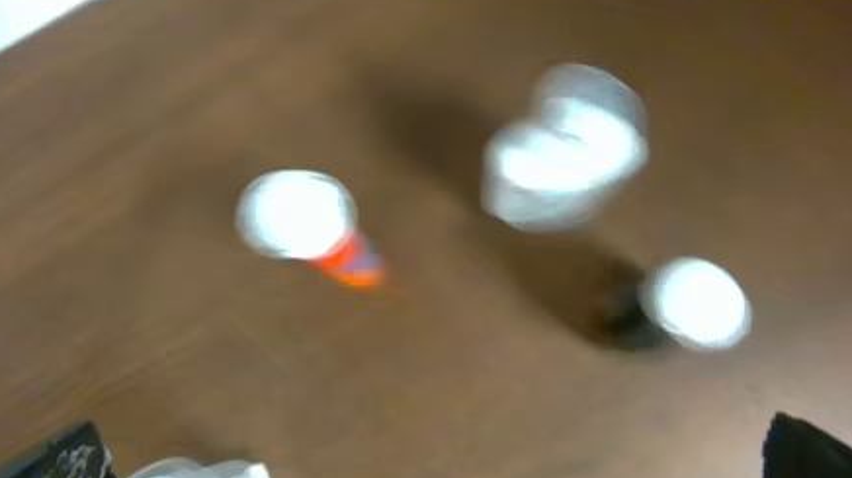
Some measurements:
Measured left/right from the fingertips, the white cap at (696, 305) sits 11.1 cm to the right.
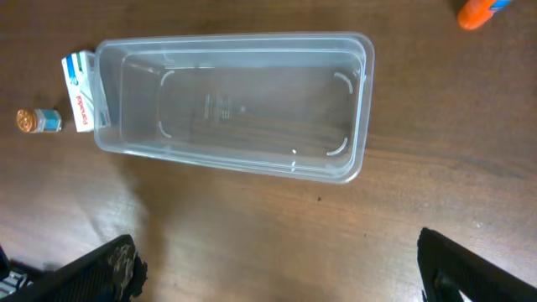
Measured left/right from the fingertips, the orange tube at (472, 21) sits 20.7 cm to the right.
